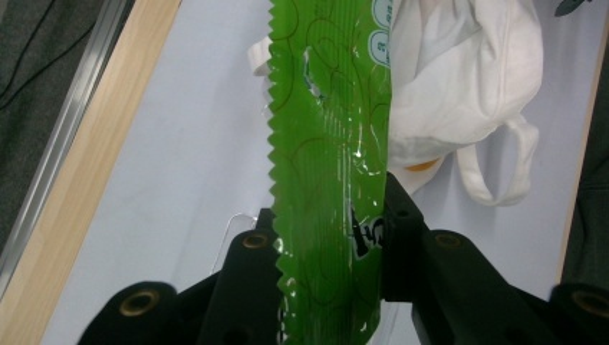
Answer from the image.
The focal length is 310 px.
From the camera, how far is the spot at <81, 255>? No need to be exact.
Approximately 14 inches.

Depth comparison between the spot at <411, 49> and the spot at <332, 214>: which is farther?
The spot at <411, 49>.

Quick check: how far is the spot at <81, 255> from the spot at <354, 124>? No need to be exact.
Approximately 16 inches.

